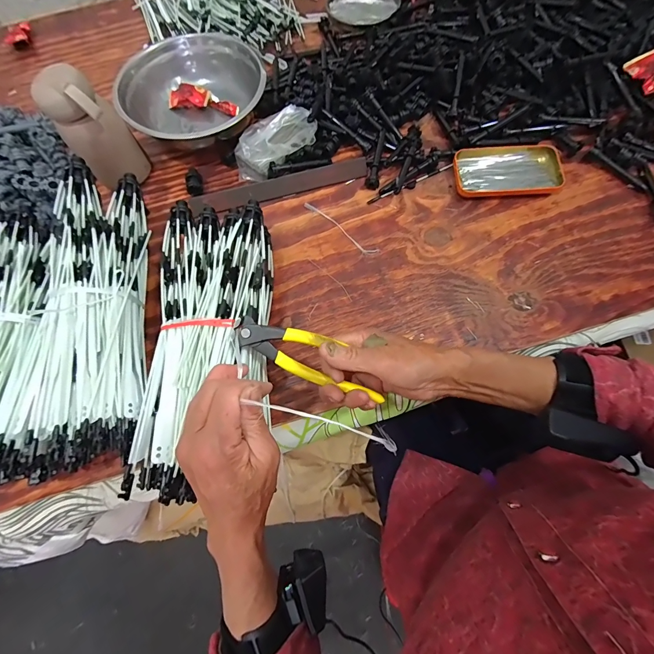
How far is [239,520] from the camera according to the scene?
0.850 ft

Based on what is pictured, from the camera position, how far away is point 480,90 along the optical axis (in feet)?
1.758

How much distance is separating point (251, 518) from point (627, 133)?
0.709 meters

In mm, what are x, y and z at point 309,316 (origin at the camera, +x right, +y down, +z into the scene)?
(-22, -13, 432)

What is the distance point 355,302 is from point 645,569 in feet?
1.098

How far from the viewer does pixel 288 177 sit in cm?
49.6

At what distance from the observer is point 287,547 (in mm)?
1080

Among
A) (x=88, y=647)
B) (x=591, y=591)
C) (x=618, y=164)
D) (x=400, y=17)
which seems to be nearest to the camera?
(x=591, y=591)

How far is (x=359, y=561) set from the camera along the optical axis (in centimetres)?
102.0

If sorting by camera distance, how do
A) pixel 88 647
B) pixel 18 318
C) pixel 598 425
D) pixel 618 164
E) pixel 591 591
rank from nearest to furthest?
1. pixel 591 591
2. pixel 598 425
3. pixel 18 318
4. pixel 618 164
5. pixel 88 647

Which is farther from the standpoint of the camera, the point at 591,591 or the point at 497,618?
the point at 497,618

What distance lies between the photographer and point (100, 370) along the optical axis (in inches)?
13.03

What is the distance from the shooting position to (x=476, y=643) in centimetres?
20.5

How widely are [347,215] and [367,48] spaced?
335 millimetres

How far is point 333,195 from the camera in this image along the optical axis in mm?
497

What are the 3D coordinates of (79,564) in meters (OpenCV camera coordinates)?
(-0.787, 0.754, 1.054)

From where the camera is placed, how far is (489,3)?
599 mm

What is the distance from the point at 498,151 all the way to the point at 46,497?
0.747m

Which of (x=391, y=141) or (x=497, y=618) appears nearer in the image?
(x=497, y=618)

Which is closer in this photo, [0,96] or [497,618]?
[497,618]

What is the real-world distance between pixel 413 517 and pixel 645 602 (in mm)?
392

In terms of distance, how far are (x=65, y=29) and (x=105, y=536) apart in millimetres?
1066

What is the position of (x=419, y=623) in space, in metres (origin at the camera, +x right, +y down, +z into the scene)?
(0.069, 0.221, 0.248)
